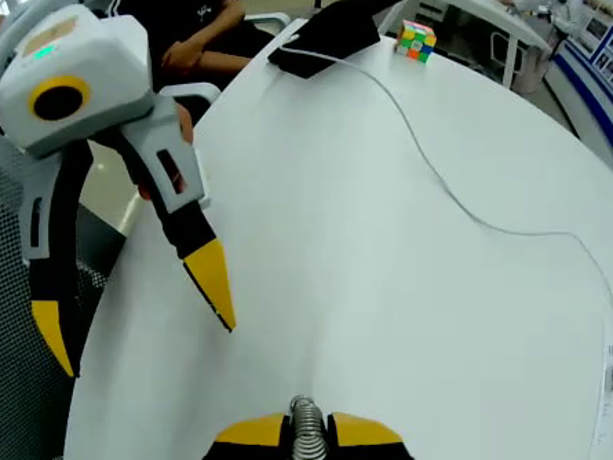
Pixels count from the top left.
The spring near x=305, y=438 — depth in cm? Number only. 9
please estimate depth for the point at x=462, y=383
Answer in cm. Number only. 19
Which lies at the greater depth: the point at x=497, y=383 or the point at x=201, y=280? point at x=497, y=383
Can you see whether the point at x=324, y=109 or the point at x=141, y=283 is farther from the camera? point at x=324, y=109
